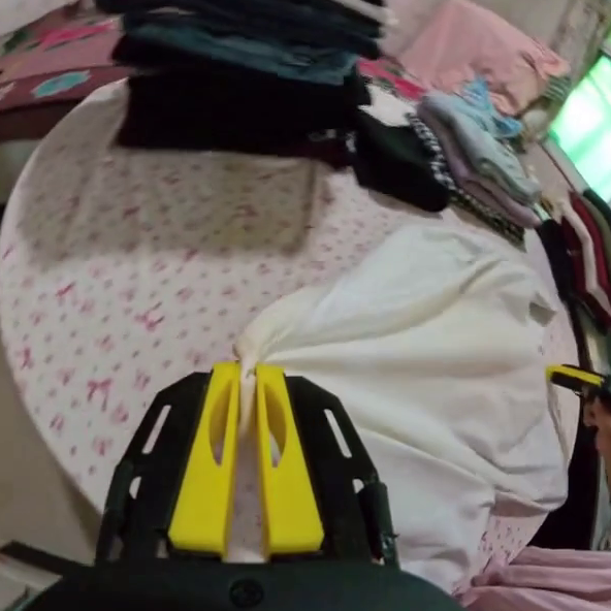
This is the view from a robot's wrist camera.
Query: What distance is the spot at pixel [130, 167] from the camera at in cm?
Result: 35.1
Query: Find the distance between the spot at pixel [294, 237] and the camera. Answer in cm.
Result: 38.3
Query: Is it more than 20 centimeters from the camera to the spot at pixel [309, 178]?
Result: yes
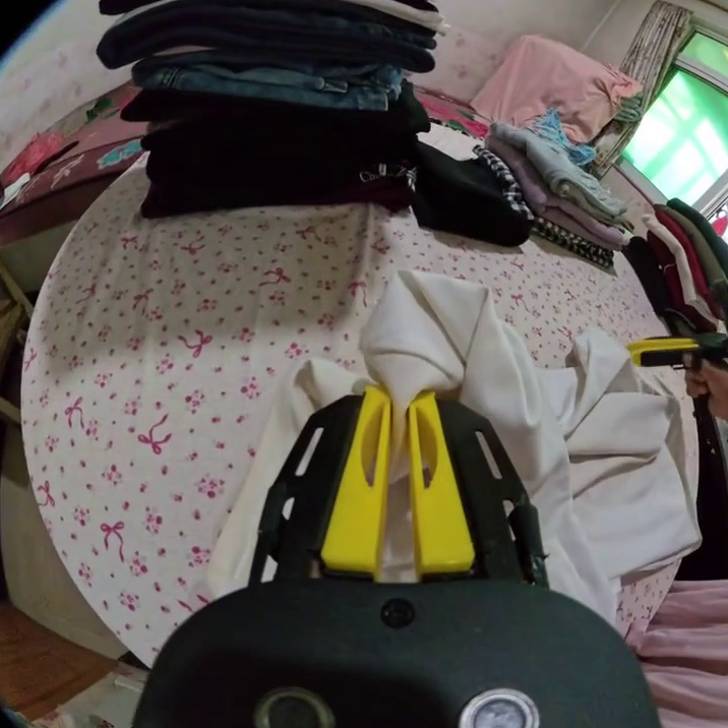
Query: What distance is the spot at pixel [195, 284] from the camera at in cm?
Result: 27.3
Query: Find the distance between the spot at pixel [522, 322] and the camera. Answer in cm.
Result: 34.0
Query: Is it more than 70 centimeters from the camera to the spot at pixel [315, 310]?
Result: no
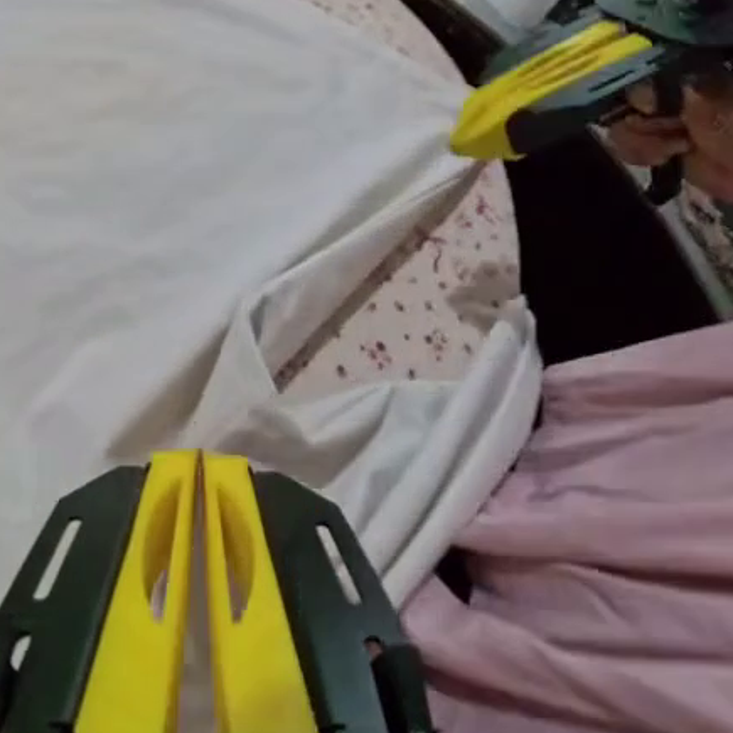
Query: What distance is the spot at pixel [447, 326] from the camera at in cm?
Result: 31.5
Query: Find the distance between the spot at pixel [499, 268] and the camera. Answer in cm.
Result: 37.4
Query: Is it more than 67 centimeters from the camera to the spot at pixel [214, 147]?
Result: no
